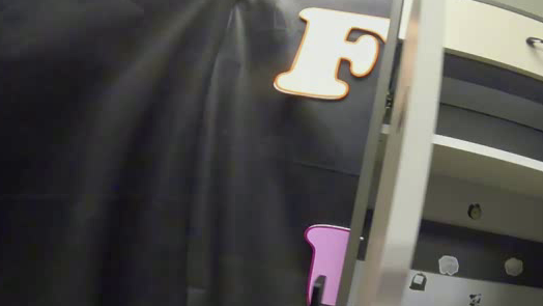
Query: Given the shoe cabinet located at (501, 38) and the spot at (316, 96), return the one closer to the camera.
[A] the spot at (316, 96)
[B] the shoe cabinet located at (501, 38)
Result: [B]
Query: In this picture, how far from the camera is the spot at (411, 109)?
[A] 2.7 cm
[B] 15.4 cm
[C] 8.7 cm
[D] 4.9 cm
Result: [B]
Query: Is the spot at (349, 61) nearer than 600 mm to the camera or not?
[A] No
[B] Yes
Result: [A]
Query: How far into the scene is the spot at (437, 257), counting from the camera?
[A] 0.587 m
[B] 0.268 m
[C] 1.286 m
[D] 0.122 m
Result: [A]
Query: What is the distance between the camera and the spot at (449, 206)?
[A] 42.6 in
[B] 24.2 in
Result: [B]
